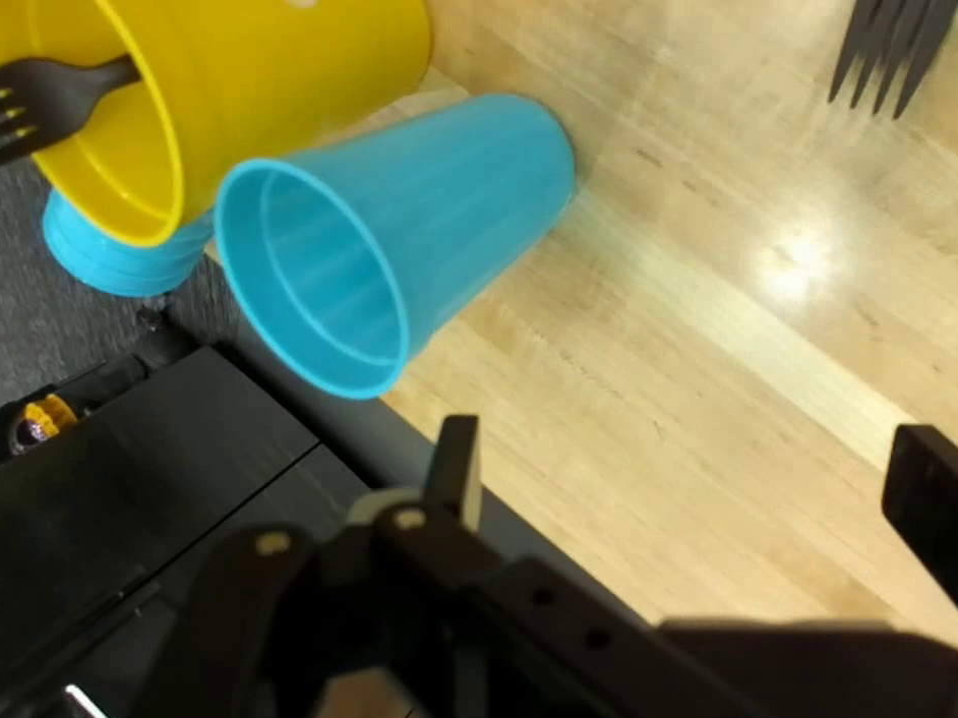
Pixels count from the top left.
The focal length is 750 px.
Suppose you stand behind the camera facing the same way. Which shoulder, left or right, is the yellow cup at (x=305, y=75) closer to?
Left

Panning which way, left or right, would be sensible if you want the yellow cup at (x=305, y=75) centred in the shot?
Left

